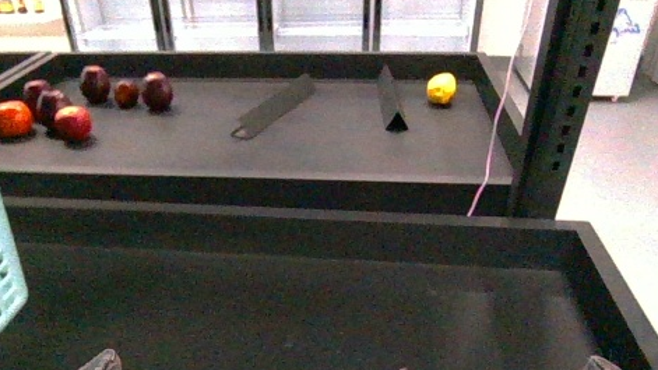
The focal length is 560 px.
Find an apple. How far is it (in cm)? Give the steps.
Pixel: (157, 85)
Opposite edges: (157, 71), (157, 112)
Size in pixels = 112 − 71 = 41 px
Actual size ≈ 9.7 cm
Depth = focal length × actual size ÷ size in pixels = 560 × 9.7 ÷ 41 = 132.5 cm
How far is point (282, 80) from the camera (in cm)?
152.5
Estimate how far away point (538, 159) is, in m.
0.746
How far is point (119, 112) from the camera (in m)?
1.344
